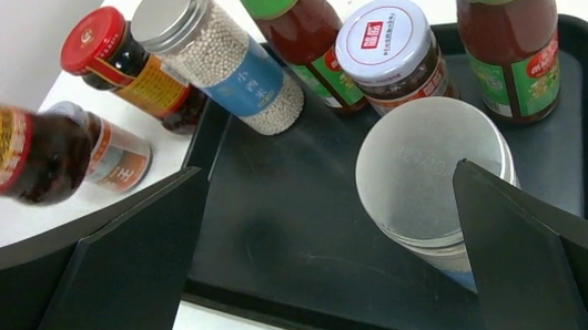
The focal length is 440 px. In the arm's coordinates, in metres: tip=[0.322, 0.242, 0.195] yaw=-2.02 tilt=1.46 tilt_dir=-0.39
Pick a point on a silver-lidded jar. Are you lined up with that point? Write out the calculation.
Silver-lidded jar: pixel (431, 164)
Going straight down, the gripper lands at: (452, 277)
Error right in the picture ≈ 0.030 m (measured parallel to the ground, though from here the point appears left of the landing spot)
Error up in the picture ≈ 0.008 m
Picture right, in the arm's axes = (cos(yaw), sin(yaw)) = (cos(-2.02), sin(-2.02)) = (-0.434, -0.901)
Picture up, in the arm's axes = (-sin(yaw), cos(yaw)) = (0.901, -0.434)
Move = error right × picture right + error up × picture up = 0.030 × (-0.434, -0.901) + 0.008 × (0.901, -0.434) = (-0.006, -0.031) m
Target = tip + move = (0.322, 0.242) + (-0.006, -0.031) = (0.316, 0.211) m
Length of the move = √((-0.006)² + (-0.031)²) = 0.032 m
Lined up (within 0.02 m)? 0.032 ≥ 0.02, so no
